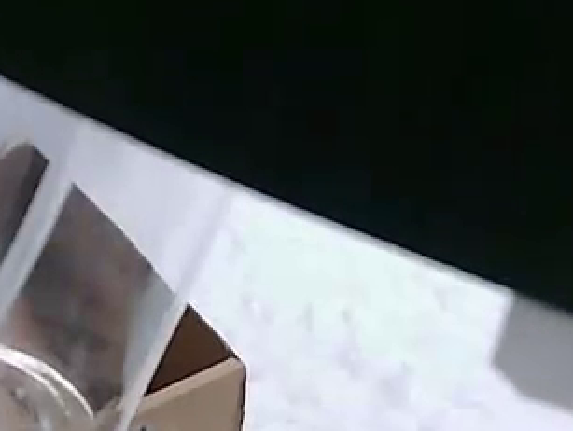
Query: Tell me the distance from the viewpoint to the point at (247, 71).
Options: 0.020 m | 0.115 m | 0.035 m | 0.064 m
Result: 0.064 m
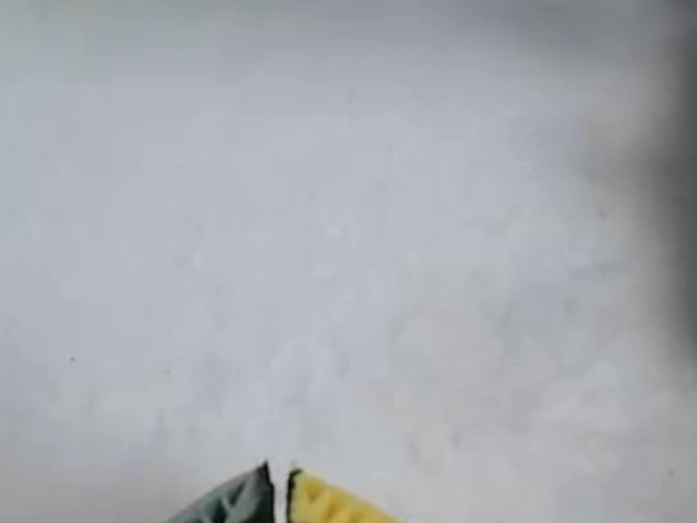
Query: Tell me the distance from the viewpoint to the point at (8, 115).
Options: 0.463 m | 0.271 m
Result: 0.271 m
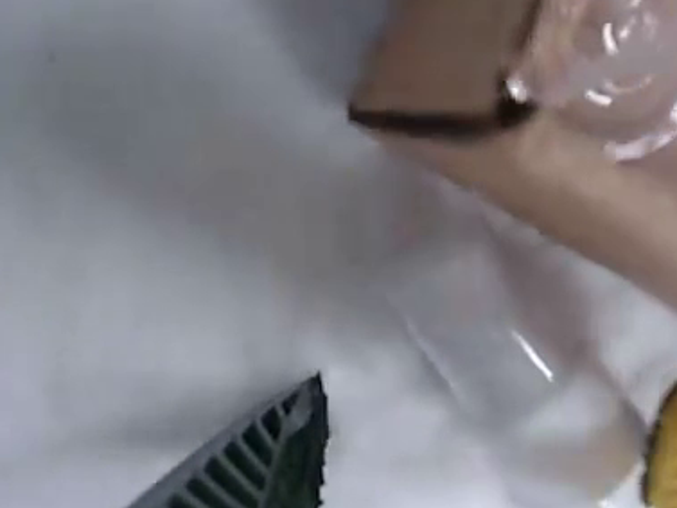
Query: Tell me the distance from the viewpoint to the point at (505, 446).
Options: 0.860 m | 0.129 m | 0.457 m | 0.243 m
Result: 0.129 m
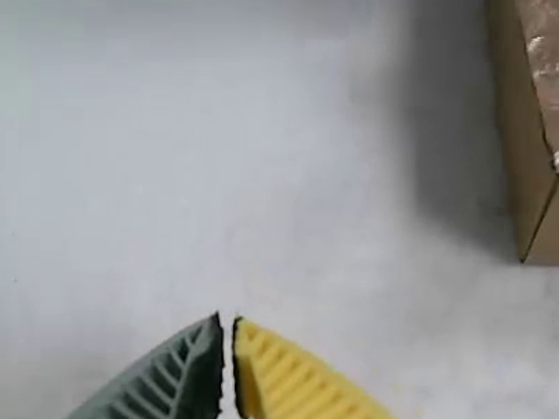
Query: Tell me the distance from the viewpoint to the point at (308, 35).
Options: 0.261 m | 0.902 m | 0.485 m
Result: 0.261 m
